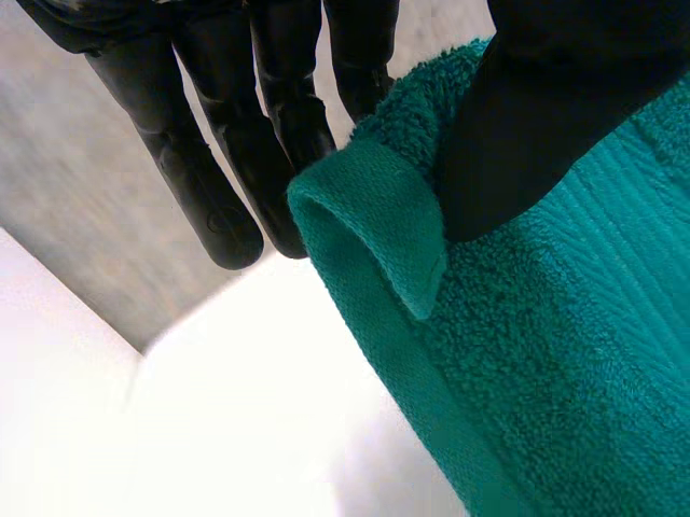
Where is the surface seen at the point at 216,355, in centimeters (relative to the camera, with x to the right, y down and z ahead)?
(-15.9, 11.5, 51.8)

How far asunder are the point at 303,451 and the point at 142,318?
475mm

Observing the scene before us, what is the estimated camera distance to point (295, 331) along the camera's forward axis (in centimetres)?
45.4

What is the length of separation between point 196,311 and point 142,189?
20.7 cm

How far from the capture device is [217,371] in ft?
1.594

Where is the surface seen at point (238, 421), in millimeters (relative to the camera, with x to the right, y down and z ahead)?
(-98, 146, 385)

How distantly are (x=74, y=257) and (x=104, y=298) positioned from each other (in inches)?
2.94

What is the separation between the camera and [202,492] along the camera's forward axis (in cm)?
33.8

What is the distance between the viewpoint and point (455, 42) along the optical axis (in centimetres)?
69.1

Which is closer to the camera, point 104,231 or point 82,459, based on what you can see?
point 82,459

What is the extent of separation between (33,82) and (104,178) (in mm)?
139

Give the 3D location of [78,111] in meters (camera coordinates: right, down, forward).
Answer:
(-0.361, -0.204, 0.566)

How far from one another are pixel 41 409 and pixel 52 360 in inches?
3.08

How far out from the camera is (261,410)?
0.378 m

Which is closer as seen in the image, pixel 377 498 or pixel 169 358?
pixel 377 498

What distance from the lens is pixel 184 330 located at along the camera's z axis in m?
0.650

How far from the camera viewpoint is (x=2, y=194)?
1.869 ft

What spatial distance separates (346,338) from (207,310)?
34.5cm

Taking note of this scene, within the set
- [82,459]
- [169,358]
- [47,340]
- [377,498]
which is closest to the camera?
[377,498]

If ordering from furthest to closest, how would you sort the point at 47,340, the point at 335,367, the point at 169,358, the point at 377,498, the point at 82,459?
the point at 169,358 > the point at 47,340 > the point at 82,459 > the point at 335,367 > the point at 377,498

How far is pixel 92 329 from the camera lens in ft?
1.985

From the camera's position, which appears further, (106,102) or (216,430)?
(106,102)

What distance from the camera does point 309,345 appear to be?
416mm
